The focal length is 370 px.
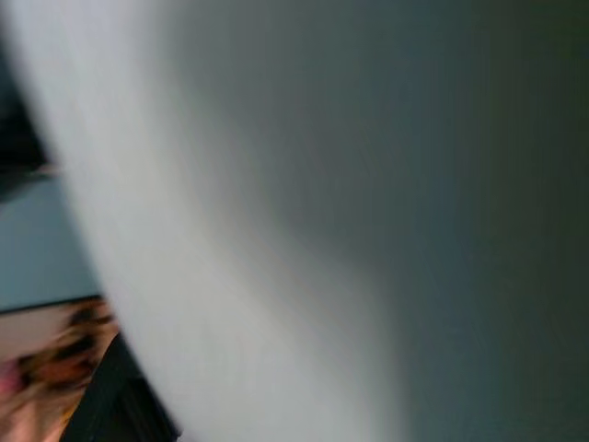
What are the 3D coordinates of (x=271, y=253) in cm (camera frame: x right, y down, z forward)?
(-0.5, 0.8, 8.2)

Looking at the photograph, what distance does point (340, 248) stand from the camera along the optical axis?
80 mm

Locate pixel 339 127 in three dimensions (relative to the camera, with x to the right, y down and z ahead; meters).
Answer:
(0.011, -0.022, 0.091)

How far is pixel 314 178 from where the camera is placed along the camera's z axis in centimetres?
8.1

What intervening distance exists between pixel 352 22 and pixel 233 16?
38 mm

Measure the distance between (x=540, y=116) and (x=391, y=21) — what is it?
0.05 metres

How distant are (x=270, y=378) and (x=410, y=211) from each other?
6.3cm

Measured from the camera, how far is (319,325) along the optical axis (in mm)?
83

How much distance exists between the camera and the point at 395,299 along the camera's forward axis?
0.332ft

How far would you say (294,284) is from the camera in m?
0.08

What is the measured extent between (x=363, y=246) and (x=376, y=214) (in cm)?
1.0

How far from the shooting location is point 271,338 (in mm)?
88

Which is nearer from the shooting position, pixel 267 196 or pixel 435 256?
pixel 267 196

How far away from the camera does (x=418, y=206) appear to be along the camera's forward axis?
69mm

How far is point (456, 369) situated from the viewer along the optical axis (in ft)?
0.36

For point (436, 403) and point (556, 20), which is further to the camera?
point (436, 403)

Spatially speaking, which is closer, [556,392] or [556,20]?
[556,20]

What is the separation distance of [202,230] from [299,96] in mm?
47

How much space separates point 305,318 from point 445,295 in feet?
0.17

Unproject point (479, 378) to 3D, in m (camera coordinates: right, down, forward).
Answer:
(0.055, 0.047, 0.108)

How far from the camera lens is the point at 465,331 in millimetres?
110
